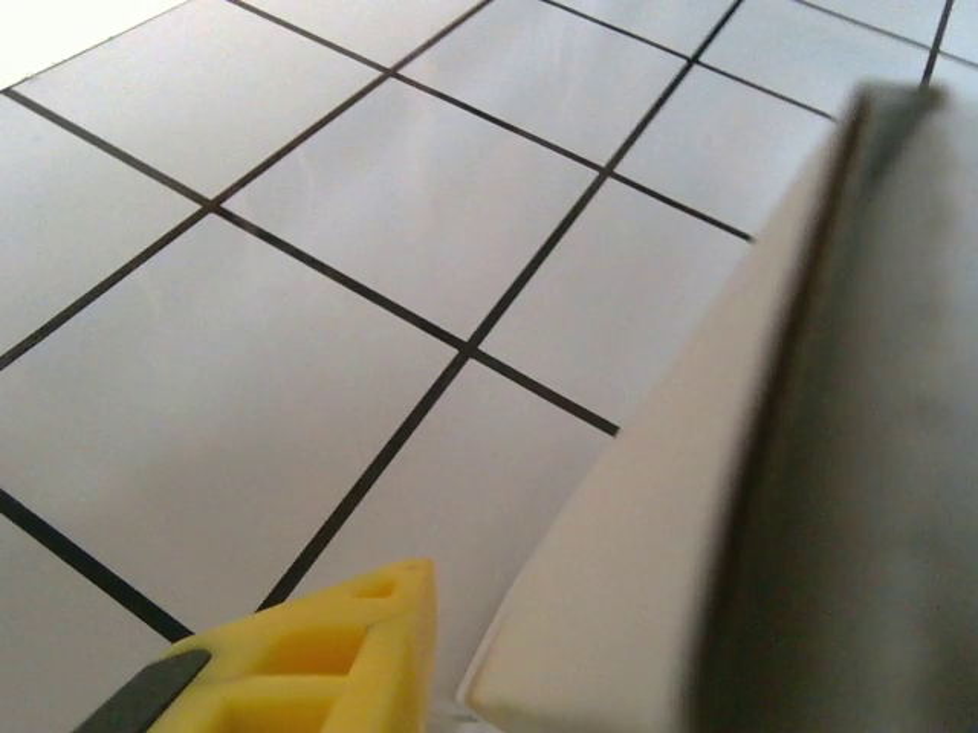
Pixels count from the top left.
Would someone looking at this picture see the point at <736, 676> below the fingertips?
yes
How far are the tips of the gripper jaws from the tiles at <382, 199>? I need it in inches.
6.0
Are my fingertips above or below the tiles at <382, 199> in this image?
below
